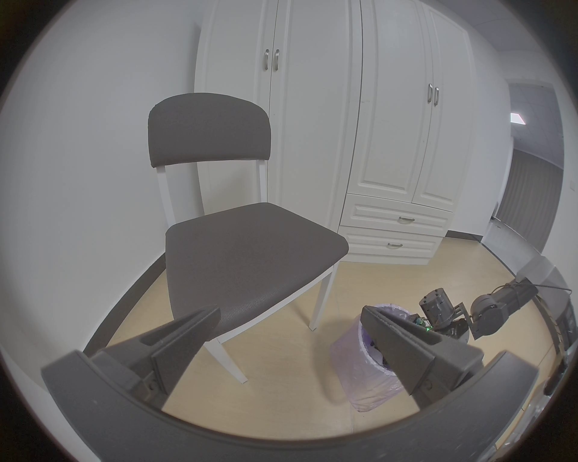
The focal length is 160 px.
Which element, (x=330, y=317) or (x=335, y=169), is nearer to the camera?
(x=330, y=317)

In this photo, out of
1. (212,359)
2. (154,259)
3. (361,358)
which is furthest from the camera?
(154,259)

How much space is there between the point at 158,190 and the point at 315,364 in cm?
110.7

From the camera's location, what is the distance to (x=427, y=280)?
80.4cm

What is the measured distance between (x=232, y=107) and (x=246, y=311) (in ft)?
1.746

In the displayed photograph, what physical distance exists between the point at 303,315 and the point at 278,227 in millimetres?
453

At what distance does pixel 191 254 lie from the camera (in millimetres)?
289

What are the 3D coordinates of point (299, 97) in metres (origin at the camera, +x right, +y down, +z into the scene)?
(0.047, -0.585, 0.548)

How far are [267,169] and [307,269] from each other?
599 mm

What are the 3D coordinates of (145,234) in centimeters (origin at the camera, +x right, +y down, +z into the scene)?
(-74.7, 1.3, 64.3)

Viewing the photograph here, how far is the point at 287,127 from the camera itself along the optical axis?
621 mm

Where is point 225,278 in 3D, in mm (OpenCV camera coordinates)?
(-104, 78, 243)

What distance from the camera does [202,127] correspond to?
349 millimetres

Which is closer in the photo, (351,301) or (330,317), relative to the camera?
(330,317)

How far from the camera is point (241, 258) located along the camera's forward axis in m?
0.293

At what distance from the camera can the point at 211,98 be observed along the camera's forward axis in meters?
0.334

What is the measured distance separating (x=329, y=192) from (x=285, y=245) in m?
0.520

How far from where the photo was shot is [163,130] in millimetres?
285

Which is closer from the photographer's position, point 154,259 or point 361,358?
point 361,358

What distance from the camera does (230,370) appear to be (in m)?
0.276

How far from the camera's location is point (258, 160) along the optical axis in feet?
1.754

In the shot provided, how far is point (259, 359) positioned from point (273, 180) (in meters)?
0.775

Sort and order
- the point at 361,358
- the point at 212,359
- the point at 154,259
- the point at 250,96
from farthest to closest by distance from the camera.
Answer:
the point at 154,259
the point at 250,96
the point at 212,359
the point at 361,358
